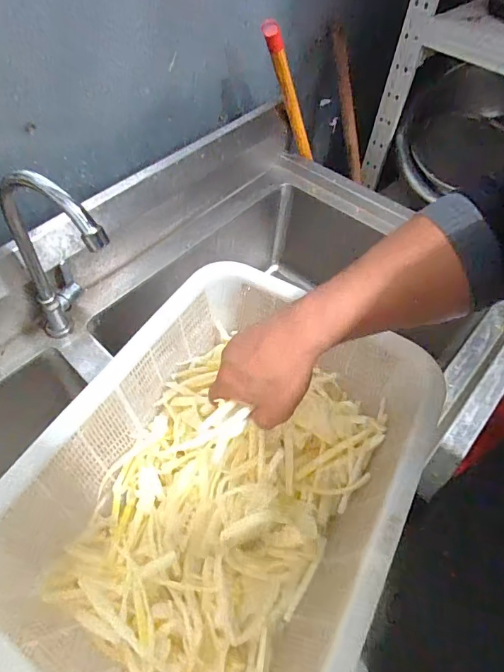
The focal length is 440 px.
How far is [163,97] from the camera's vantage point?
0.703 meters

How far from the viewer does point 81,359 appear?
63.5 centimetres

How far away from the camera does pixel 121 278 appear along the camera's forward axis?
710mm

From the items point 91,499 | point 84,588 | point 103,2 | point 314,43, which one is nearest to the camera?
point 84,588

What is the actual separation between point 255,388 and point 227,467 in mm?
132

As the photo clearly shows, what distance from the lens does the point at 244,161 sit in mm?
853

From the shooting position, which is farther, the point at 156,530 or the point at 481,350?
the point at 481,350

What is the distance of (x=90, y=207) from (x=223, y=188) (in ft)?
0.902

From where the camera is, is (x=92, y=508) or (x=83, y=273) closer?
(x=92, y=508)

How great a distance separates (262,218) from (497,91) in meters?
0.630

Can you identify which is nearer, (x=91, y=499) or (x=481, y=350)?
(x=91, y=499)

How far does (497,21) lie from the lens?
2.509ft

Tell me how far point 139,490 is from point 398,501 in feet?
0.893

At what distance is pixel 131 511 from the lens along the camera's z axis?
1.632 feet

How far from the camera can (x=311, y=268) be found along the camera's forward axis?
112.8cm

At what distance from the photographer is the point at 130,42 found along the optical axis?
1.994ft

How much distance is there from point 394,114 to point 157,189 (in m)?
0.645

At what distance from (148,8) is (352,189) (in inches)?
18.75

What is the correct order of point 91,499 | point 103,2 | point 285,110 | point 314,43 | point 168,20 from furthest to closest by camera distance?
point 314,43 → point 285,110 → point 168,20 → point 103,2 → point 91,499

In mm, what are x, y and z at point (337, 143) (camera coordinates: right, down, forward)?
(220, -503, 1115)

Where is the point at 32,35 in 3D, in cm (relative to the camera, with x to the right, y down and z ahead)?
(-28.4, -38.9, 50.8)

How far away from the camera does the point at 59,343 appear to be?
64.2cm

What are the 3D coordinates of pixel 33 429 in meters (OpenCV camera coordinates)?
(-0.358, 0.150, 0.714)
